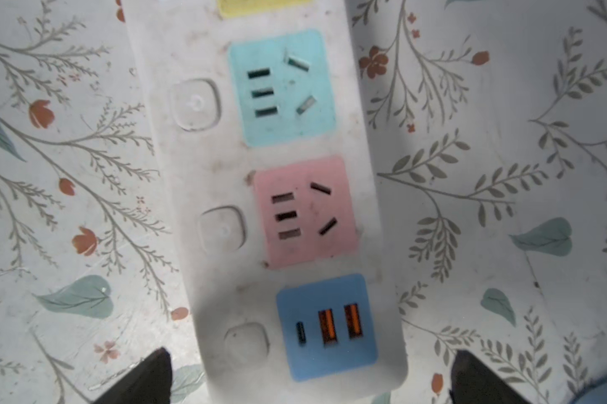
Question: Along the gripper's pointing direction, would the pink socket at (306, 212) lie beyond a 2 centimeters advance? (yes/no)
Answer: Yes.

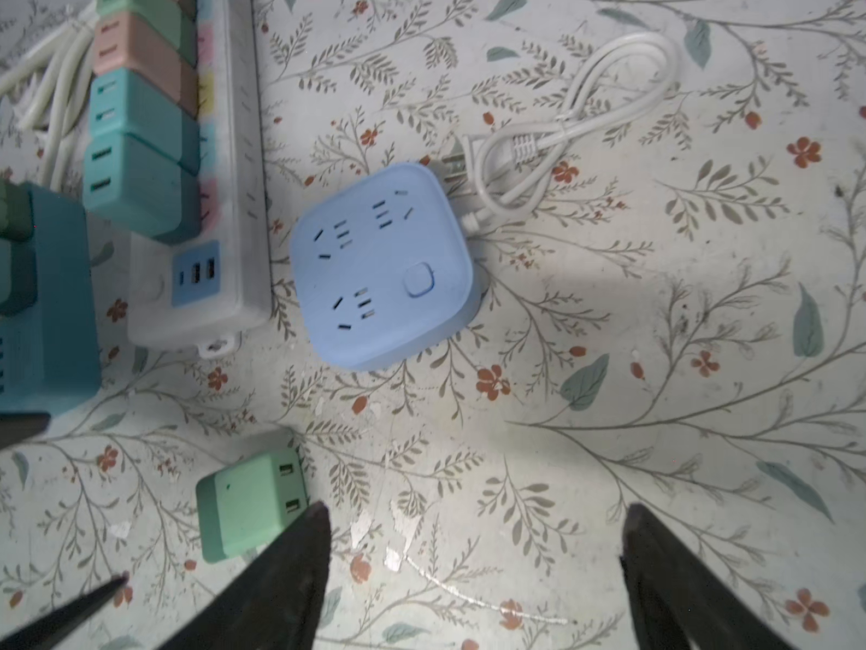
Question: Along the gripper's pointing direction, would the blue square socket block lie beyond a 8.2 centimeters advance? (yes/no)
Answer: Yes.

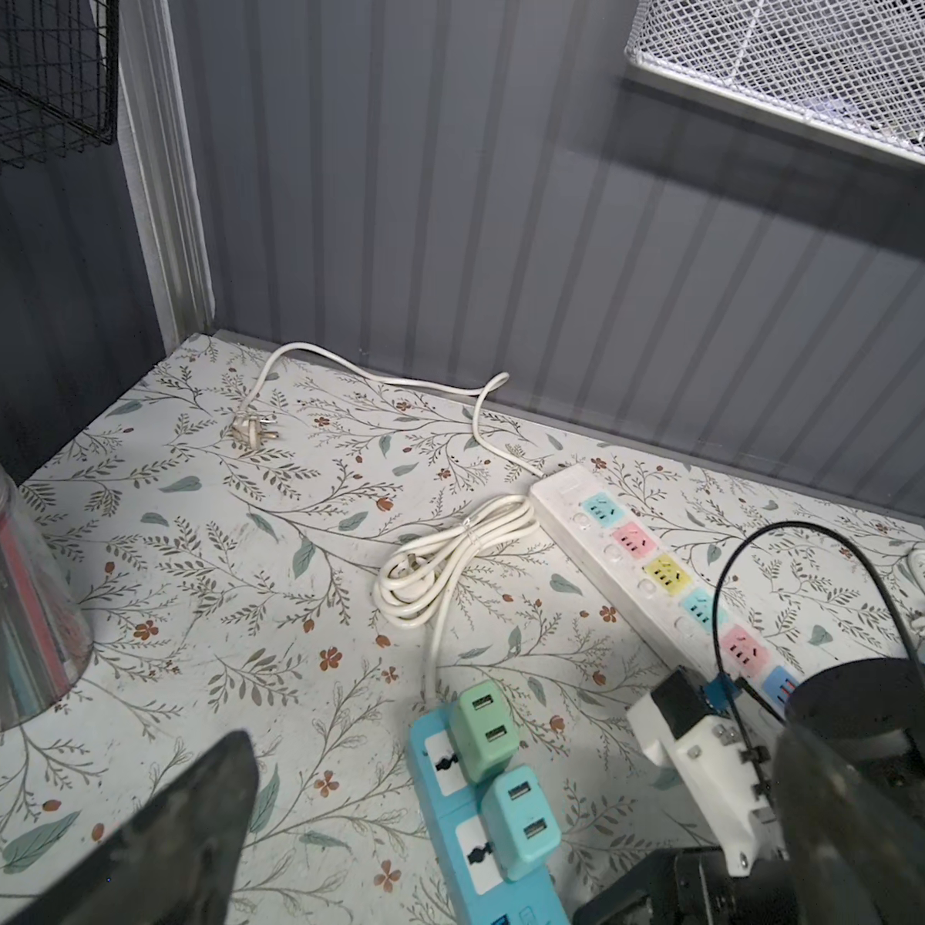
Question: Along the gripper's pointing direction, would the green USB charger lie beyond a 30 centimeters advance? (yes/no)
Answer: No.

